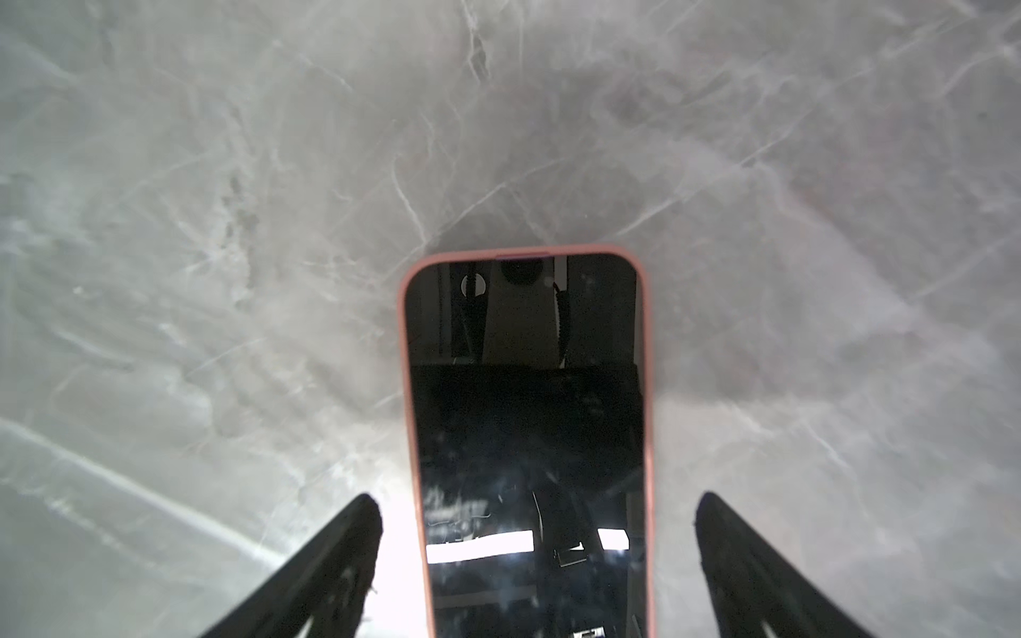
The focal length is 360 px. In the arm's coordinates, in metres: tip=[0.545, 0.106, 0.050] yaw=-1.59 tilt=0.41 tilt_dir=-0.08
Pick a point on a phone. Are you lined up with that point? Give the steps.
Phone: at (525, 413)
Where the gripper would land: (527, 465)
Offset right in the image ≈ -0.001 m
Offset up in the image ≈ 0.016 m
Image right, in the arm's axes = (cos(yaw), sin(yaw)) = (cos(-1.59), sin(-1.59)) = (-0.019, -1.000)
Image up, in the arm's axes = (-sin(yaw), cos(yaw)) = (1.000, -0.019)
Move = offset right · image right + offset up · image up = -0.001 · (-0.019, -1.000) + 0.016 · (1.000, -0.019) = (0.016, 0.001) m
Goal = tip + move = (0.545, 0.106) + (0.016, 0.001) = (0.561, 0.107) m
Length of the move = √(0.016² + 0.001²) = 0.016 m
Lined up (within 0.02 m)? 0.016 < 0.02, so yes
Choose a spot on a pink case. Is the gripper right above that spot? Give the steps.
Pink case: at (407, 381)
Where the gripper would land: (527, 465)
Offset right in the image ≈ -0.040 m
Offset up in the image ≈ 0.027 m
Image right, in the arm's axes = (cos(yaw), sin(yaw)) = (cos(-1.59), sin(-1.59)) = (-0.019, -1.000)
Image up, in the arm's axes = (-sin(yaw), cos(yaw)) = (1.000, -0.019)
Move = offset right · image right + offset up · image up = -0.040 · (-0.019, -1.000) + 0.027 · (1.000, -0.019) = (0.028, 0.039) m
Goal = tip + move = (0.545, 0.106) + (0.028, 0.039) = (0.573, 0.145) m
Length of the move = √(0.028² + 0.039²) = 0.048 m
Lined up (within 0.02 m)? 0.048 ≥ 0.02, so no
